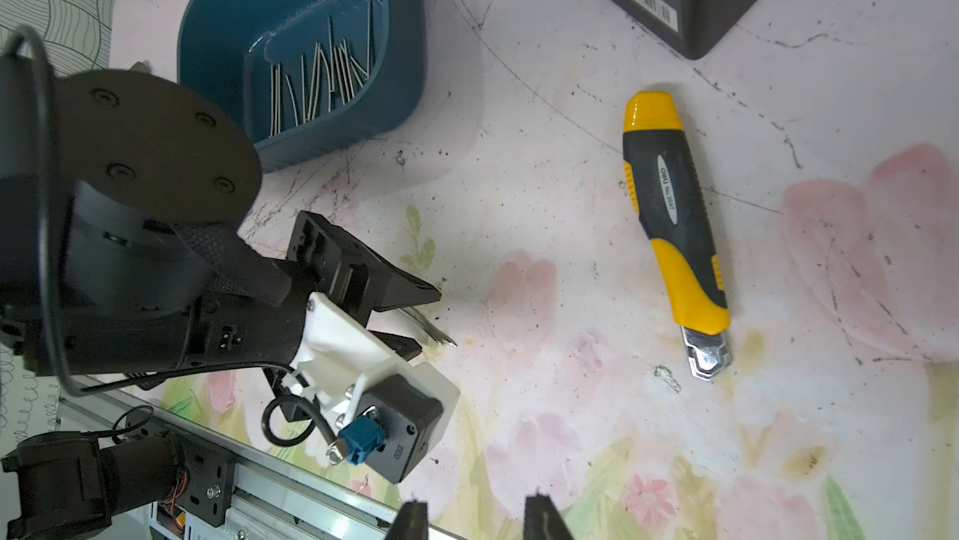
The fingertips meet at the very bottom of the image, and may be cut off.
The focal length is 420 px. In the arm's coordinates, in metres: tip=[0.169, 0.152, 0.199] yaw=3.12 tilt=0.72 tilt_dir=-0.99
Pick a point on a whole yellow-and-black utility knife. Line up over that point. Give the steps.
Whole yellow-and-black utility knife: pixel (659, 167)
Going straight down, the gripper lands at: (606, 401)
Gap right in the picture ≈ 0.037 m
Gap up in the picture ≈ 0.128 m
Picture right, in the arm's axes = (cos(yaw), sin(yaw)) = (cos(3.12), sin(3.12)) = (-1.000, 0.022)
Picture up, in the arm's axes = (-sin(yaw), cos(yaw)) = (-0.022, -1.000)
Move = gap right * picture right + gap up * picture up = 0.037 * (-1.000, 0.022) + 0.128 * (-0.022, -1.000) = (-0.040, -0.127) m
Target = tip + move = (0.169, 0.152) + (-0.040, -0.127) = (0.129, 0.025) m
Length of the move = sqrt((-0.040)^2 + (-0.127)^2) = 0.133 m
Already lined up (within 0.02 m)? 0.133 >= 0.02, so no
